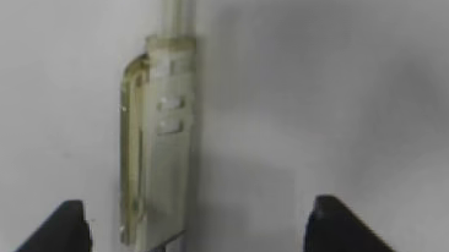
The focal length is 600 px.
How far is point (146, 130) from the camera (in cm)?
12.9
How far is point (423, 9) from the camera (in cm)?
12.1
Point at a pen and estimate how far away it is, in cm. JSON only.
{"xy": [158, 222], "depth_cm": 13.0}
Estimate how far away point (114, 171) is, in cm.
13.8
